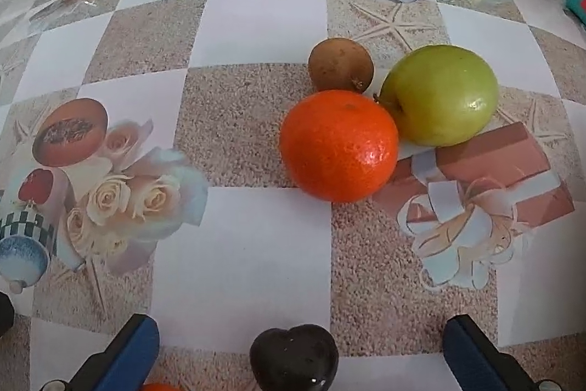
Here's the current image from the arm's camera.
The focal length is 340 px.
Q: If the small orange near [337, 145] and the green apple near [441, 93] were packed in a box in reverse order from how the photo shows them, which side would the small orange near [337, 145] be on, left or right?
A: Right
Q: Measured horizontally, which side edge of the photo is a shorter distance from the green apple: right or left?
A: Right
